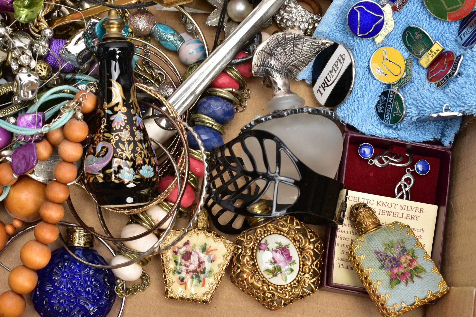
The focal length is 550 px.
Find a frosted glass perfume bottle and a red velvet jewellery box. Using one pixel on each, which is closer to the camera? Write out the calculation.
Frosted glass perfume bottle: at (296, 126), depth ≈ 26.3 cm
Red velvet jewellery box: at (386, 188), depth ≈ 31.9 cm
Depths: 26.3 < 31.9
Closer to the camera: frosted glass perfume bottle
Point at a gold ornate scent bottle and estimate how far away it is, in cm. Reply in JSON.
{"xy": [277, 259], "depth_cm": 29.6}
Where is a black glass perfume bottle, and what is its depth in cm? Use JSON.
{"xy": [118, 129], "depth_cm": 26.0}
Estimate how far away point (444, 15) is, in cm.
29.9
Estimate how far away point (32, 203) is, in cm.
27.9
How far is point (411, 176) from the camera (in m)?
0.316
